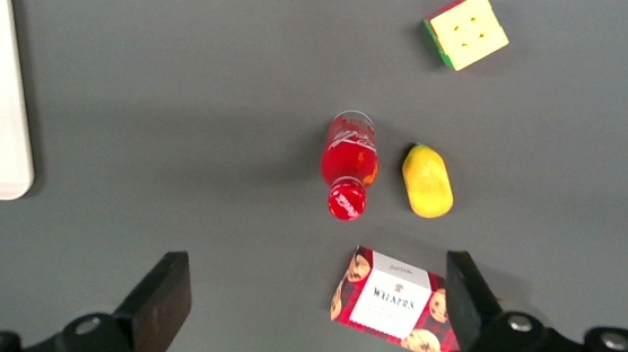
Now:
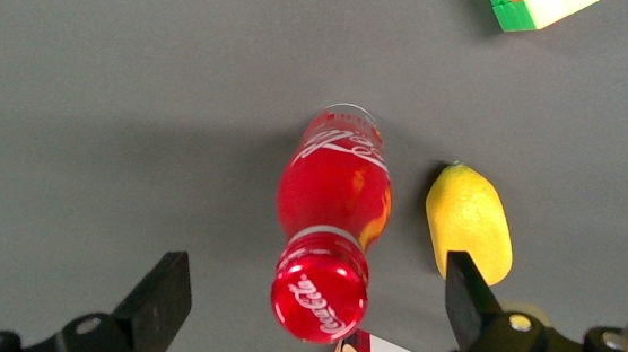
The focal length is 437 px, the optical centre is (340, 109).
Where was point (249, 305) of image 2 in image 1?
[296, 235]
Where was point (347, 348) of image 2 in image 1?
[359, 256]
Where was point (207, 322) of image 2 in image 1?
[271, 246]
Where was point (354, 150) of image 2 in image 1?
[358, 142]
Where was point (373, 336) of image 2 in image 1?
[374, 251]
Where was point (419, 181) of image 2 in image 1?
[398, 155]
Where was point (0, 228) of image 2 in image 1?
[142, 193]
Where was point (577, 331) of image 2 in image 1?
[500, 243]
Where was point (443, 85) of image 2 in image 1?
[410, 97]
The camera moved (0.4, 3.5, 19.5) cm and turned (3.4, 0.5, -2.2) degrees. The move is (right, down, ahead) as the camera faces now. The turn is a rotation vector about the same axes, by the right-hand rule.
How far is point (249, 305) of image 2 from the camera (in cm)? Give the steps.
In image 1: (296, 235)
Lens distortion: small
Without the rotation = (296, 235) rotated by (-3.4, -0.5, 2.2) degrees = (286, 262)
Shift in y = 262 − 305 = -43 px
Pixels from centre = 262 − 109 = 153 px
Depth = (focal length × move down − pixels from centre × move ahead) / shift = (437 × 3.5 − 153 × 19.5) / (-43) = (1529.5 − 2983.5) / (-43) = -1454 / (-43) = 33.8 cm
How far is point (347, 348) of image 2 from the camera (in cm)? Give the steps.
In image 1: (359, 256)
Lens distortion: small
Without the rotation = (359, 256) rotated by (-3.4, -0.5, 2.2) degrees = (349, 286)
Shift in y = 286 − 348 = -62 px
Pixels from centre = 286 − 109 = 177 px
Depth = (focal length × move down − pixels from centre × move ahead) / shift = (437 × 3.5 − 177 × 19.5) / (-62) = (1529.5 − 3451.5) / (-62) = -1922 / (-62) = 31.0 cm
